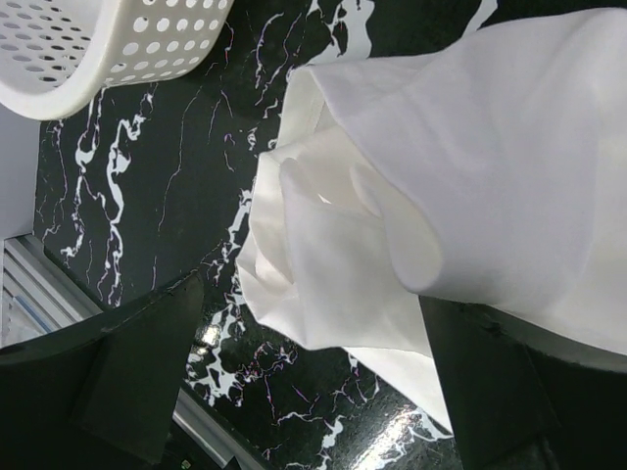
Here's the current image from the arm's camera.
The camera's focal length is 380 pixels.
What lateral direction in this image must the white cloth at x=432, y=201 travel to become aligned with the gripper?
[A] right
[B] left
[B]

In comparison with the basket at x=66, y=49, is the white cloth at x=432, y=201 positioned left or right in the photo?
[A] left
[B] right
[B]

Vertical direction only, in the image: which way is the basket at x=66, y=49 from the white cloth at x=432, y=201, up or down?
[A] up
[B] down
[A]

